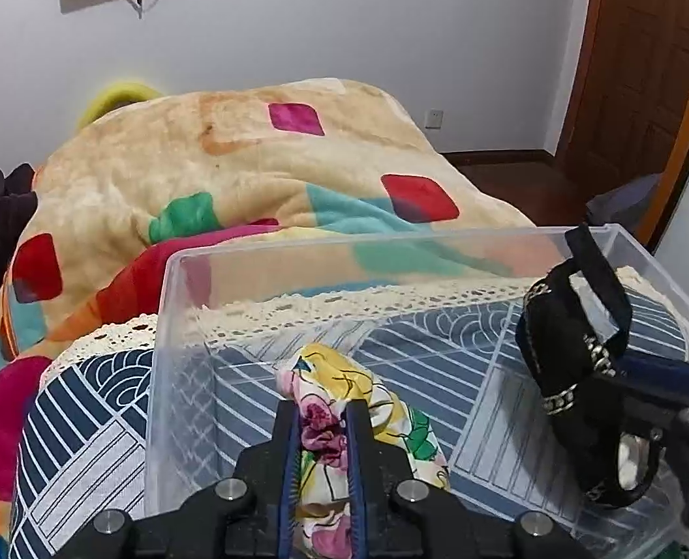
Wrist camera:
what's the real distance pixel column 114, row 250 to pixel column 25, row 266
Tell me briefly.
roughly 130 mm
Which lies at the greater depth: pixel column 114, row 250 or pixel column 581, row 15? Tell me briefly.
Pixel column 581, row 15 lies farther out.
Please tell me the depth of pixel column 132, row 338 as seen from the camera. Tell me briefly.
It's about 215 mm away.
What's the as-the-crow-flies distance from pixel column 441, row 116 to pixel column 115, row 4? Tell me briefly.
1403 mm
distance from camera to pixel column 115, row 4? Tell me briefly.
877 mm or so.
Depth to pixel column 71, row 47, please. Tell me briefly.
It's about 893 mm away.
